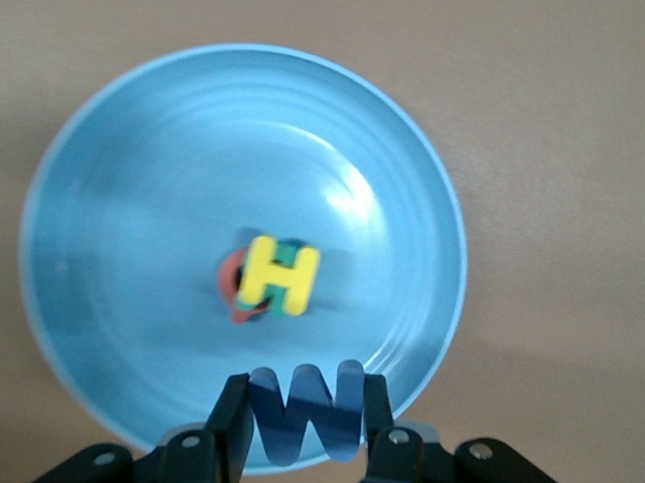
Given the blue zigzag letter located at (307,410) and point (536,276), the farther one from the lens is point (536,276).
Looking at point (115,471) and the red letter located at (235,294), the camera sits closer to point (115,471).
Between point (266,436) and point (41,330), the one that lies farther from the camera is point (41,330).
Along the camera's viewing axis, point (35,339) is 0.240 m out.
